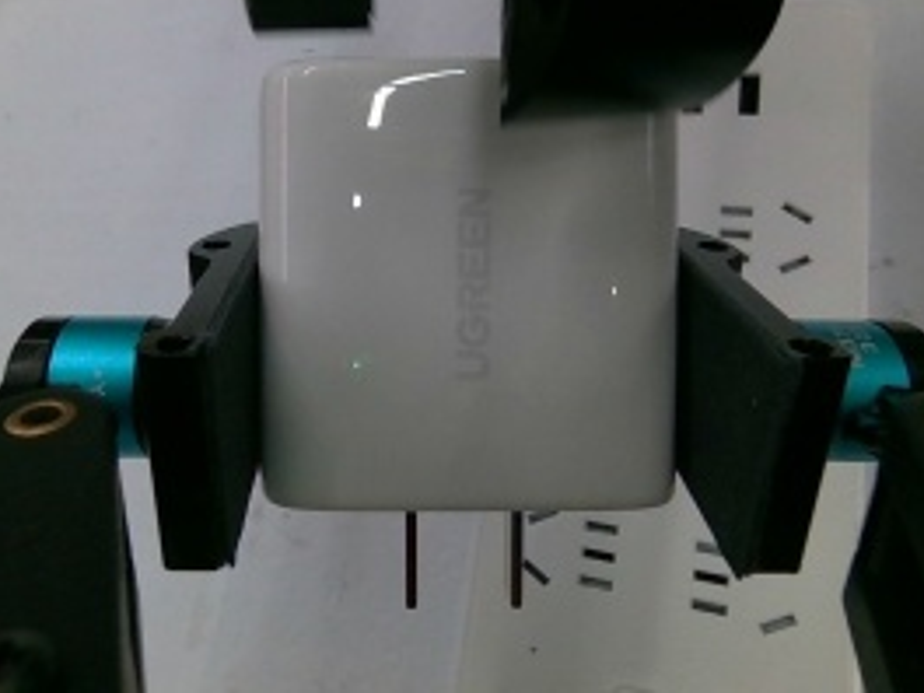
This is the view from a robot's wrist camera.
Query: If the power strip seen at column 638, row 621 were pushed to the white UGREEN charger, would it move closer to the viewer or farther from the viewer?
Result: closer
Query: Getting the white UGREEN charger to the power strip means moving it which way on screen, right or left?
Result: right
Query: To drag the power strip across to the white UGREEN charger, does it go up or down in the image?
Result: up
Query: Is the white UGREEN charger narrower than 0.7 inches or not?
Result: no
